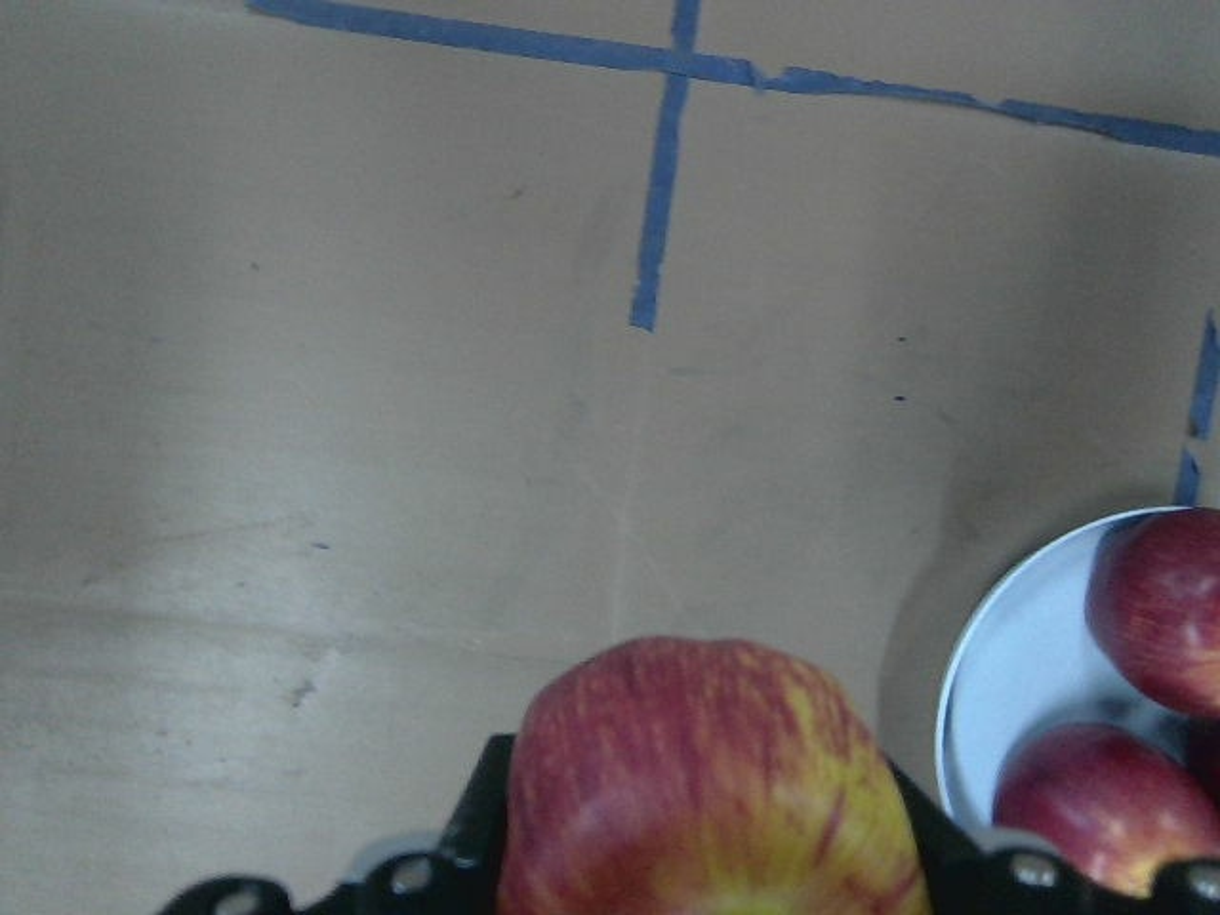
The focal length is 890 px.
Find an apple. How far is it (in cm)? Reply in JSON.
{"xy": [692, 772], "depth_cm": 13.1}
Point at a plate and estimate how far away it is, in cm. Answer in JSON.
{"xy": [1026, 671], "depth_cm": 36.7}
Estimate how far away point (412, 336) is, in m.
0.35
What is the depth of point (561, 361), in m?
0.35
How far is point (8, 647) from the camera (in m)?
0.35
